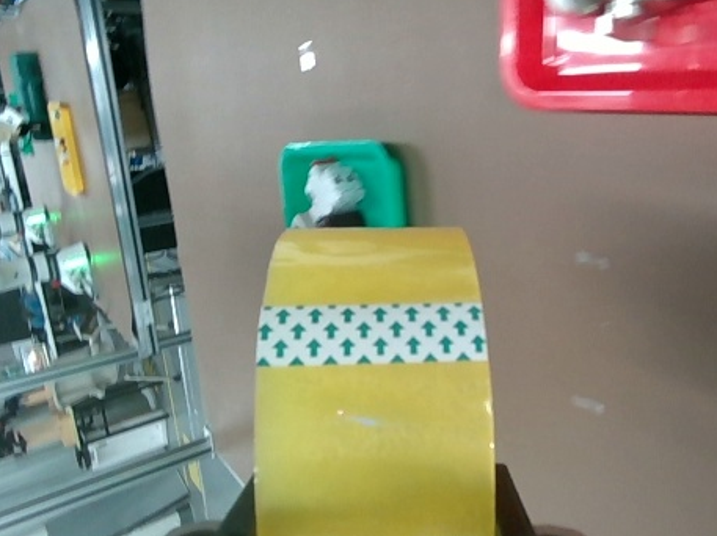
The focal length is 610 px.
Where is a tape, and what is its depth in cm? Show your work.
Location: (371, 414)
Opposite edges: (254, 437), (492, 423)
Span in pixels = sqrt((492 - 254)^2 + (437 - 423)^2) = 238 px
Actual span ≈ 5.0 cm
Distance from the camera = focal length * actual span / span in pixels = 610 * 5.0 / 238 = 12.8 cm
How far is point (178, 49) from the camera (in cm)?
114.0
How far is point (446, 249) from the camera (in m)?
0.153
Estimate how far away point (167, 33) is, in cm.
117.1
